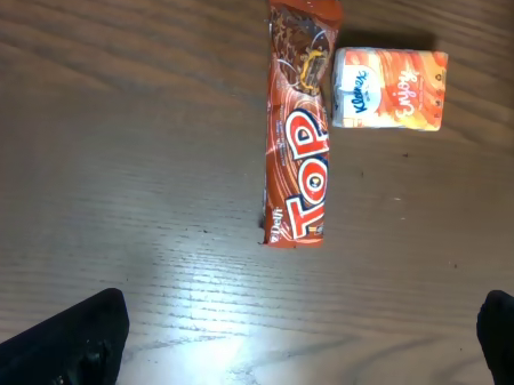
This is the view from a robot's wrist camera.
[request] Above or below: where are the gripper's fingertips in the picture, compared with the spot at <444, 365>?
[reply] In the picture, the gripper's fingertips are above the spot at <444, 365>.
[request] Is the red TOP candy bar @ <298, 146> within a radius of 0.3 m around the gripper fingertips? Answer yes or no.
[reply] Yes
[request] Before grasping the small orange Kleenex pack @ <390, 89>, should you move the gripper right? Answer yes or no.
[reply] Yes
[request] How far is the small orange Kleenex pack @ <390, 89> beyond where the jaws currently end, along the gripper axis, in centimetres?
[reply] Something like 17.5 cm.
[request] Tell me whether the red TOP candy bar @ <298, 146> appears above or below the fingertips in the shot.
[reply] In the shot, the red TOP candy bar @ <298, 146> is above the fingertips.
